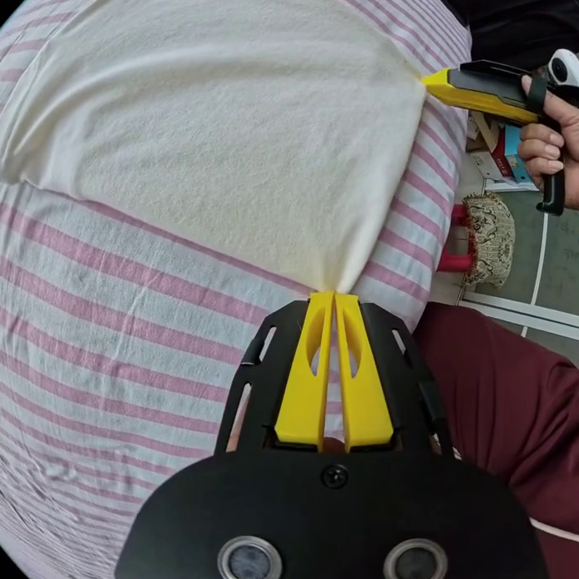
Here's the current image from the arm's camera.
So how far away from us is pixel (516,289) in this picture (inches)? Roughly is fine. 33 inches
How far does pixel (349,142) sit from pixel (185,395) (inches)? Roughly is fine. 8 inches
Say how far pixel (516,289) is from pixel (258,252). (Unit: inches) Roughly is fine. 53 inches
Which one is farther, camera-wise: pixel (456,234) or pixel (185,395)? Pixel (456,234)
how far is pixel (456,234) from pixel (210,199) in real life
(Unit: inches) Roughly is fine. 47 inches
